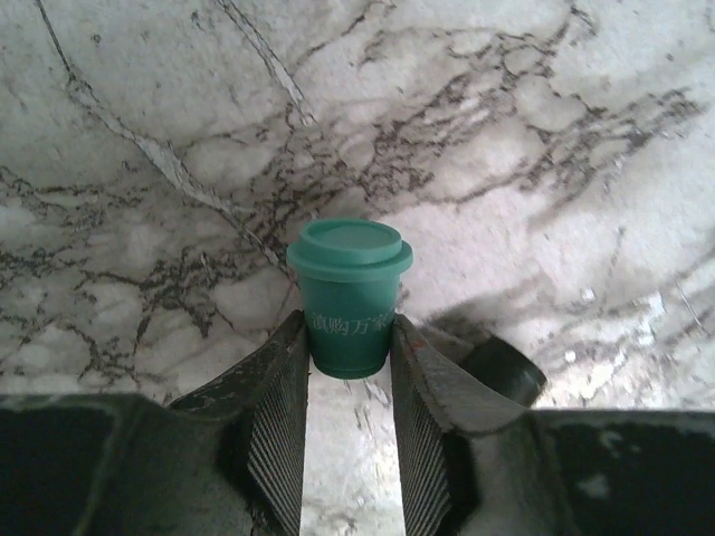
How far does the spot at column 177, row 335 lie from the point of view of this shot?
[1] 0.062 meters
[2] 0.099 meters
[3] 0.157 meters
3
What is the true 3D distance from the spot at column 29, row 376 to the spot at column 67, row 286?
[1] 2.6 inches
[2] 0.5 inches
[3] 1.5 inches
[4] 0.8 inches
3
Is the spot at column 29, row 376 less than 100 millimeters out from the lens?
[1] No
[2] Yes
1
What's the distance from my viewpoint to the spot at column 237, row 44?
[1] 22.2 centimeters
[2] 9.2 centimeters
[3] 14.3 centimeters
3
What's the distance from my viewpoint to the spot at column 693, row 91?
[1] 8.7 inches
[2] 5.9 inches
2
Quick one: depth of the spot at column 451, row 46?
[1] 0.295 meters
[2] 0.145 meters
2
